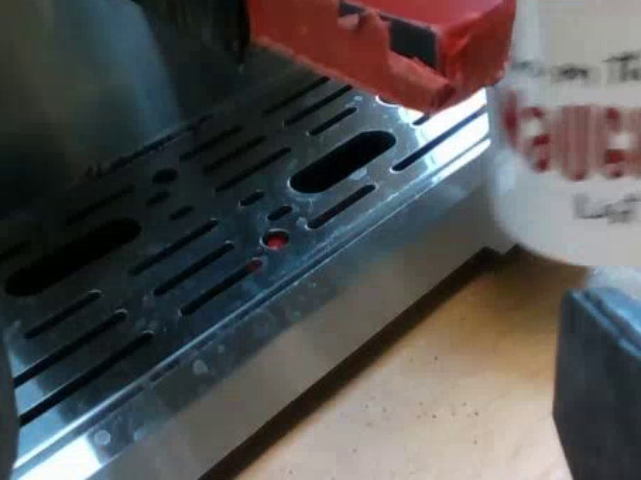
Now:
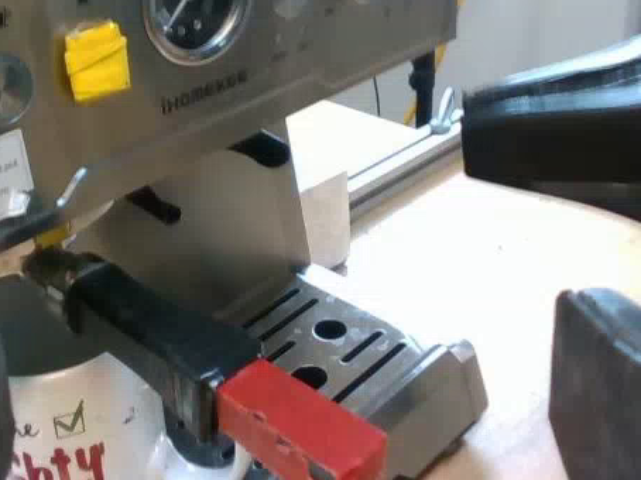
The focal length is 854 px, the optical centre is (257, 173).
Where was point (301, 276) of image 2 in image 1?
hidden
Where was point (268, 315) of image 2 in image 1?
[319, 83]
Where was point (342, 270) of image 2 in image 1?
hidden
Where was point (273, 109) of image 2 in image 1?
out of view
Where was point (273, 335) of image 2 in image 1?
[325, 101]
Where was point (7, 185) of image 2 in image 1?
out of view
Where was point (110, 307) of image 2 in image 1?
out of view
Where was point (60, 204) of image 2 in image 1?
out of view
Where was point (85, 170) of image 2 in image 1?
out of view
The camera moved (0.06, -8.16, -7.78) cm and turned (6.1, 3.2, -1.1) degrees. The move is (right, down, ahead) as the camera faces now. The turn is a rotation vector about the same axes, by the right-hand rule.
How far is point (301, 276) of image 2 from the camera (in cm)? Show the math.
In image 1: hidden, so can't triangulate
Depth by eye ~ 53.2 cm
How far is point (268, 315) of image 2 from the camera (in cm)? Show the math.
In image 1: (319, 83)
Lens distortion: small
Without the rotation = (319, 83) rotated by (-6.1, -3.2, 1.1) degrees = (272, 175)
Shift in y = 175 - 315 = -140 px
Pixels from centre = 175 - 173 = 2 px
Depth = (focal length * move down - pixels from centre * move ahead) / shift = (854 * (-8.16) - 2 * (-7.78)) / (-140) = (-6968.64 - (-15.56)) / (-140) = -6953.08 / (-140) = 49.7 cm
